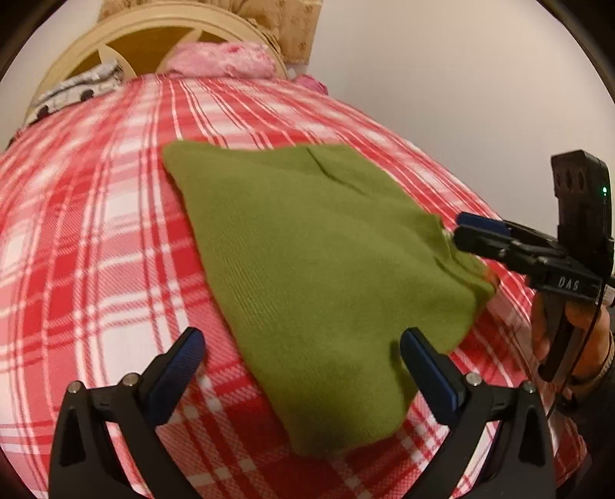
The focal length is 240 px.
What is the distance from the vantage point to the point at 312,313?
111 mm

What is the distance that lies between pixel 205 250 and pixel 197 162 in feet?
0.33

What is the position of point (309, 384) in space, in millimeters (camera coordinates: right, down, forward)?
(4, 54, 94)

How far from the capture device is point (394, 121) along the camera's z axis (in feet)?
4.31

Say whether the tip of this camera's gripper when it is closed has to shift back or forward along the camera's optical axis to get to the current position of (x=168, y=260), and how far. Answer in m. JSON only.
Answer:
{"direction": "forward", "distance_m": 0.026}

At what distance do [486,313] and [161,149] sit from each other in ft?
1.44

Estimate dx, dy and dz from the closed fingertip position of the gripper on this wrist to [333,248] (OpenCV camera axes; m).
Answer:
(0.020, -0.042, 0.008)

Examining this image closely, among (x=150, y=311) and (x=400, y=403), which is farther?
(x=150, y=311)

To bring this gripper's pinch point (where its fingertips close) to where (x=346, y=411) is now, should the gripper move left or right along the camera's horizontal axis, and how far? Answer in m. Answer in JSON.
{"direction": "right", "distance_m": 0.021}

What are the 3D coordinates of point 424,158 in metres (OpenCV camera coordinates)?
(0.318, -0.262, 0.497)

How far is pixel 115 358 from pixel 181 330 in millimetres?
51

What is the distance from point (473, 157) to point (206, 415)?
4.675 ft

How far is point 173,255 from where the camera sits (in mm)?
162

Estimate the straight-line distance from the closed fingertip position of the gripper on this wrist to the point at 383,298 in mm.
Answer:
51

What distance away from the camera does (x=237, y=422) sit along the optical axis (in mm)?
101

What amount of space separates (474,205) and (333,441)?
0.51 meters

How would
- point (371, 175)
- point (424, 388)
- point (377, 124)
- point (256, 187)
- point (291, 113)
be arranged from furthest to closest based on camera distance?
point (377, 124), point (291, 113), point (371, 175), point (256, 187), point (424, 388)

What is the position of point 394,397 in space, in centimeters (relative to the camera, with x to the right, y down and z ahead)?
(4.8, 6.9, 9.8)

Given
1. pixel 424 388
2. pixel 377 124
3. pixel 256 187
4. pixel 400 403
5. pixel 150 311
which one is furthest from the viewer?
pixel 377 124

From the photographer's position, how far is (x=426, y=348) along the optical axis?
0.09 meters

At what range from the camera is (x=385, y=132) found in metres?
0.55

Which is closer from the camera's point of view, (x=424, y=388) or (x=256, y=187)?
(x=424, y=388)

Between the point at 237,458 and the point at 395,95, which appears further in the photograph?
the point at 395,95

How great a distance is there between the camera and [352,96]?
61.36 inches

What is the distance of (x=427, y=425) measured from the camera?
0.351 feet

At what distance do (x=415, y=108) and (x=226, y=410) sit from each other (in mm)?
1645

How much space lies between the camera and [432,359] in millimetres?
79
